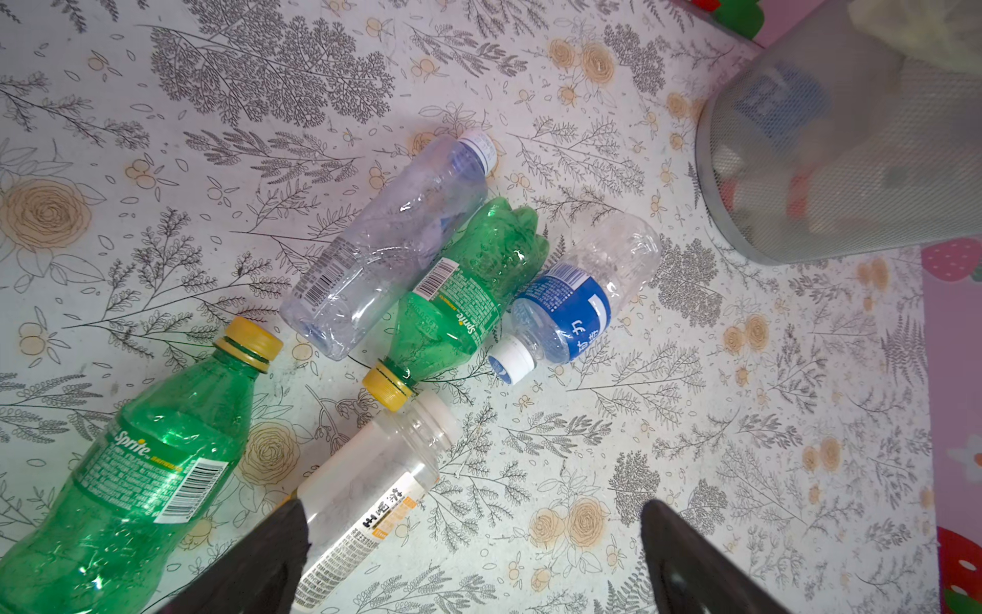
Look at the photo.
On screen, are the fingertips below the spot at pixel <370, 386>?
Yes.
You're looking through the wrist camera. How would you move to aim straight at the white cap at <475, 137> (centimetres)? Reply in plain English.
That's 0.3 cm to the right and 8.9 cm up.
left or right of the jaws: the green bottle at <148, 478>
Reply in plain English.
Left for the green bottle at <148, 478>.
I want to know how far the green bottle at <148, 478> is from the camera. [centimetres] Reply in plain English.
Approximately 16.3 cm.
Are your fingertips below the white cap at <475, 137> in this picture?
Yes.
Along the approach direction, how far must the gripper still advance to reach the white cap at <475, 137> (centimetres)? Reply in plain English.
Approx. 22.1 cm.
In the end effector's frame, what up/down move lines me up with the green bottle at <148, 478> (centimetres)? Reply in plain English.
The up/down move of the end effector in its own frame that lines it up with the green bottle at <148, 478> is 4.7 cm down.
